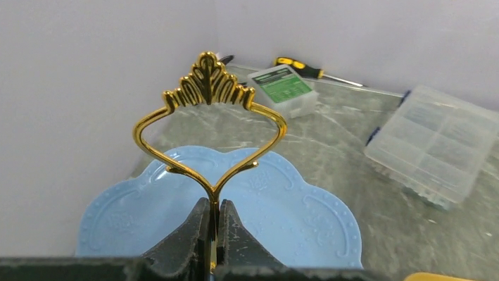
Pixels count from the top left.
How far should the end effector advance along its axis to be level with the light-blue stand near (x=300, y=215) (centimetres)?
1.1 cm.
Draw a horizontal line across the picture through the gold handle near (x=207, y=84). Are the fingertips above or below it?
Below.
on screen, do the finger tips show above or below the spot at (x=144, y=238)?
Above.
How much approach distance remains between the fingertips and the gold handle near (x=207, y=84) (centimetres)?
0.7 cm.
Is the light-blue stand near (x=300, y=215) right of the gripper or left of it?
Right.
